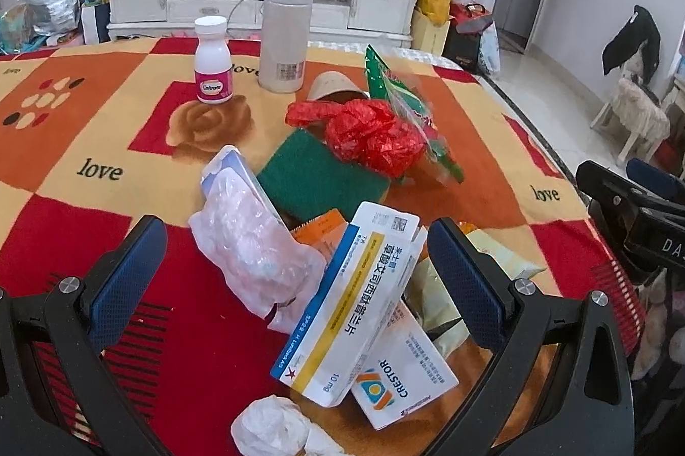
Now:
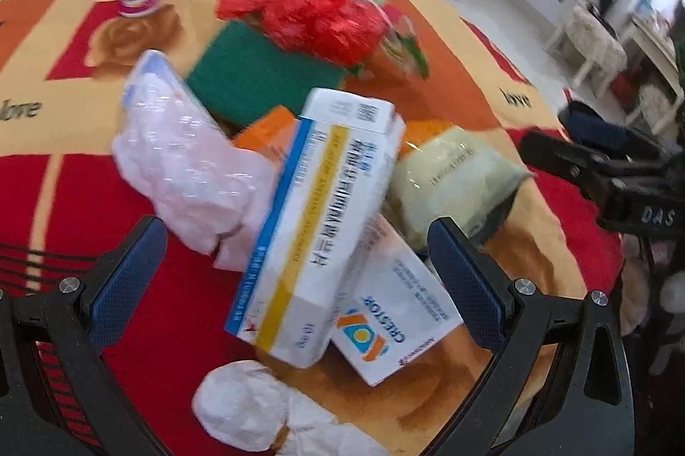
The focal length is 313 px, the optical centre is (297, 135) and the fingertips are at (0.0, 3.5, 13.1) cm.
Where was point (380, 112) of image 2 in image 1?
[409, 224]
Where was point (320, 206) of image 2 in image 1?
[356, 291]
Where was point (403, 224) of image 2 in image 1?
[422, 309]
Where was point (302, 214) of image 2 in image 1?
[341, 296]
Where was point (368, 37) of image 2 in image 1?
[409, 157]
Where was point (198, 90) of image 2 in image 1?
[267, 186]
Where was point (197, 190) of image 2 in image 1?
[263, 269]
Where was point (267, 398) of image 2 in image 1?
[293, 426]
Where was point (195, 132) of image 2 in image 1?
[264, 224]
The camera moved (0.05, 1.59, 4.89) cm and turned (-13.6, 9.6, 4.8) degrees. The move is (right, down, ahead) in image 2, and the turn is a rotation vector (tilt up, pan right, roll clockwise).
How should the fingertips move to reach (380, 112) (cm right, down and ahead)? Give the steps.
In image 1: (409, 224)
Lens distortion: too large to triangulate
Depth by eye ≈ 14.0 cm
Right of the camera = (x - centre x) × depth / focal length = (380 - 297) × 14.0 / 313 = 3.7 cm
Down from the camera = (y - centre y) × depth / focal length = (112 - 135) × 14.0 / 313 = -1.0 cm
Offset = (right, down, depth) - fingertips = (3.7, -1.0, 14.0) - (0.0, 3.5, 13.1) = (3.7, -4.5, 0.9) cm
Between the fingers? no
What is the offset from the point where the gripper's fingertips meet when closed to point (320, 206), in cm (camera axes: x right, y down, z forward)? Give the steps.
In image 1: (356, 291)
Lens distortion: too large to triangulate
Depth by eye ≈ 13.1 cm
Right of the camera = (x - centre x) × depth / focal length = (320 - 297) × 13.1 / 313 = 1.0 cm
Down from the camera = (y - centre y) × depth / focal length = (206 - 135) × 13.1 / 313 = 3.0 cm
Offset = (right, down, depth) - fingertips = (1.0, 3.0, 13.1) - (0.0, 3.5, 13.1) = (1.0, -0.5, 0.0) cm
Between the fingers? yes
